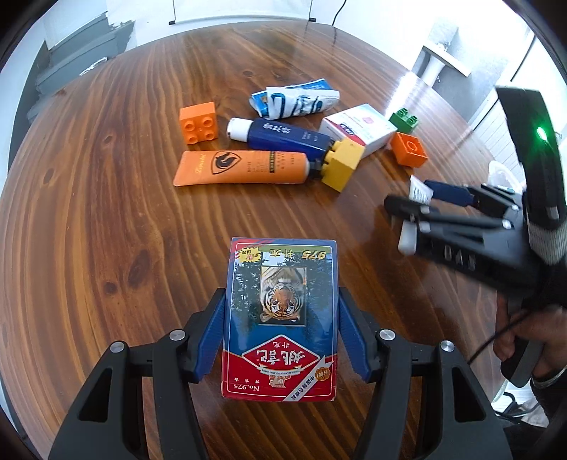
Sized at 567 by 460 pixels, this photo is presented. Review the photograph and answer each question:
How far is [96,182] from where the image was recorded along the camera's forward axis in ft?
0.46

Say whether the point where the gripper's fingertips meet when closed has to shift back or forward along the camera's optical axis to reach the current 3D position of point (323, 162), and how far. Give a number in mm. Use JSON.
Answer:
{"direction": "forward", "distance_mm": 23}

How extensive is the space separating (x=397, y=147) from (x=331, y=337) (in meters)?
0.18

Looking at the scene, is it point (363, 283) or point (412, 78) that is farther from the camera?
point (412, 78)

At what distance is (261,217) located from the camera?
0.469 feet

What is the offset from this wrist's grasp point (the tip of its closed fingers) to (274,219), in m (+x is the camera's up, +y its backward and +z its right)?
(0.046, -0.013, -0.003)

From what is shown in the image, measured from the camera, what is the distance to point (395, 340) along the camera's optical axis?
0.229 feet

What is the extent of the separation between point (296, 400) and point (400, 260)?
11.7 cm

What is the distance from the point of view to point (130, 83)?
21.0 centimetres

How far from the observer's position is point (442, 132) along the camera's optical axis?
22.9cm

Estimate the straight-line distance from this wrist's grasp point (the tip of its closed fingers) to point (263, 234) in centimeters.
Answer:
3.8

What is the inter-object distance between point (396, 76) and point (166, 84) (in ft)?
1.30

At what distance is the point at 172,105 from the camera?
7.27 inches

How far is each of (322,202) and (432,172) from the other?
0.15m

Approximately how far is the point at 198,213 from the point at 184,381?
108mm

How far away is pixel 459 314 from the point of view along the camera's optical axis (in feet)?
0.42

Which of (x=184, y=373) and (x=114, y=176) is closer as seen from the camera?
(x=184, y=373)

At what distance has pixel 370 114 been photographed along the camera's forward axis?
0.18 m

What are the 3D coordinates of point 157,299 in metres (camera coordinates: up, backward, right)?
(-0.039, -0.115, -0.075)

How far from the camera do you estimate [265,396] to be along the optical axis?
83 mm

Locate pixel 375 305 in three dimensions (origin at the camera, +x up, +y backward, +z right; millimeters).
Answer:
(-45, -127, 63)

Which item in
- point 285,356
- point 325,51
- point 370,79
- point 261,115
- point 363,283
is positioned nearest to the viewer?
point 285,356

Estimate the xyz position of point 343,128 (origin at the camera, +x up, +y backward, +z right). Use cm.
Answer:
(8.9, -15.9, 5.3)

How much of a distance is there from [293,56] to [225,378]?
401 millimetres

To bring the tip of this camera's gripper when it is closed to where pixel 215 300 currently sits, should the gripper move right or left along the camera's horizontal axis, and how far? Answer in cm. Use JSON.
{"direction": "left", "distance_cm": 3.1}

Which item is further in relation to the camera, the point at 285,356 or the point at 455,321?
the point at 455,321

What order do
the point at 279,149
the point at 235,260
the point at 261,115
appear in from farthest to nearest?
1. the point at 261,115
2. the point at 279,149
3. the point at 235,260
